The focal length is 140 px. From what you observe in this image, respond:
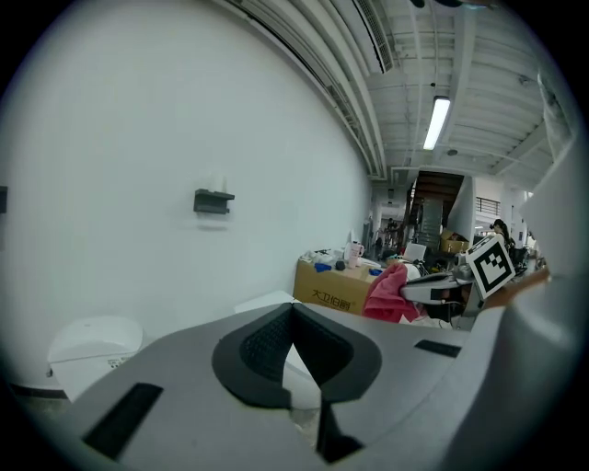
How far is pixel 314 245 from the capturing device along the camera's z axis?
147.4 centimetres

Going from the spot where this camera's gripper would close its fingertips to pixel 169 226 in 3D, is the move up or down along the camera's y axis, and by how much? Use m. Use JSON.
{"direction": "up", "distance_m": 0.100}

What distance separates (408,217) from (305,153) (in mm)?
4314

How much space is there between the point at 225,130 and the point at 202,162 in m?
0.224

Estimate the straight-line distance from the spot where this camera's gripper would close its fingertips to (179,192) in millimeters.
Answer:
672

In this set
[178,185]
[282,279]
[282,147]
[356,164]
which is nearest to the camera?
[178,185]

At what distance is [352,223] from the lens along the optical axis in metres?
2.561

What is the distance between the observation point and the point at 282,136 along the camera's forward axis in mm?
870

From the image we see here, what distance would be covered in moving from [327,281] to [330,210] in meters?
0.932

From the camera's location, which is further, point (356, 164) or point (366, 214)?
point (366, 214)

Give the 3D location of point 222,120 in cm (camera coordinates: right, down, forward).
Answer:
(-36.1, -59.7, 54.0)

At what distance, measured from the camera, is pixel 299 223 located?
120.6 cm

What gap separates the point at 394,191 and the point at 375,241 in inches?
68.86

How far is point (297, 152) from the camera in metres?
1.028

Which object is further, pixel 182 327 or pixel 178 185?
pixel 182 327

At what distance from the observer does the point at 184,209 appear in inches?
20.42

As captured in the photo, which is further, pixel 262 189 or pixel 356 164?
pixel 356 164

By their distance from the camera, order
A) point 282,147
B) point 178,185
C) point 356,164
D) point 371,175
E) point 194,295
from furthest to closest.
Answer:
point 371,175 > point 356,164 > point 282,147 > point 194,295 > point 178,185

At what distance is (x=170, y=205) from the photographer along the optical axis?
0.468 m

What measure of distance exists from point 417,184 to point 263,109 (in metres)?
4.260

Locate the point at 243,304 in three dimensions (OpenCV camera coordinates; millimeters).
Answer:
(-292, 399, 748)

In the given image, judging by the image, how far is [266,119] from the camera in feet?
2.417

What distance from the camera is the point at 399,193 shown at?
3.693 metres

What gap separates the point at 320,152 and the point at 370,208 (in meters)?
3.493

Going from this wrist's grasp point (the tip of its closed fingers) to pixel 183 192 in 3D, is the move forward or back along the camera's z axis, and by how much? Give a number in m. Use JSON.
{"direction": "forward", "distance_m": 0.391}

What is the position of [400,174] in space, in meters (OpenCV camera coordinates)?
(2.806, -1.650, 2.902)

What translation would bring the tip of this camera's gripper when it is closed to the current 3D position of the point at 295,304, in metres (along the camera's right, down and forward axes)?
(-0.006, -0.001, -0.009)
